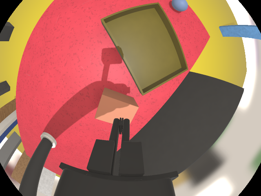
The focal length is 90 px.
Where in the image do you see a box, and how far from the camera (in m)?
(115, 106), 0.206 m

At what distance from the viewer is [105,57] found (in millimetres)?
217

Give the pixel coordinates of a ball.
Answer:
(178, 8)

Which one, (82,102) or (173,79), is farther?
(173,79)

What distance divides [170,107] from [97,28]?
2.356 feet

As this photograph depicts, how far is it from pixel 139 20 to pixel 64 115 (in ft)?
1.261

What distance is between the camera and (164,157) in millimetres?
478

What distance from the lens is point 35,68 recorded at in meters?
0.171

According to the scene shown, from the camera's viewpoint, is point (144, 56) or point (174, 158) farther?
point (174, 158)

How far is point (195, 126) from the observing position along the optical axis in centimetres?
43.5

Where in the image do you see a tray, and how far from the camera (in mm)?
[146, 44], 219 mm

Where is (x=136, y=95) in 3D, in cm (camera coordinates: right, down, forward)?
(1.9, -0.7, 27.3)

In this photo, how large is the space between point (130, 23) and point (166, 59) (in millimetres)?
148

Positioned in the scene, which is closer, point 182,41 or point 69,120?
point 182,41

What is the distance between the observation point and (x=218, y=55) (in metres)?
1.012

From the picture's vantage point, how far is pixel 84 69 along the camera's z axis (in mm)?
218

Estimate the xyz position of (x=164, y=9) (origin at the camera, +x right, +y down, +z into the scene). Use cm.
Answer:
(11.3, -28.8, 17.9)

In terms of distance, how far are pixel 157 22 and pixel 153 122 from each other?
2.410 ft

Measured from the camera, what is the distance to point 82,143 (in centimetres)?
31.1

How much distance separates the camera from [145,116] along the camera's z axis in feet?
1.013
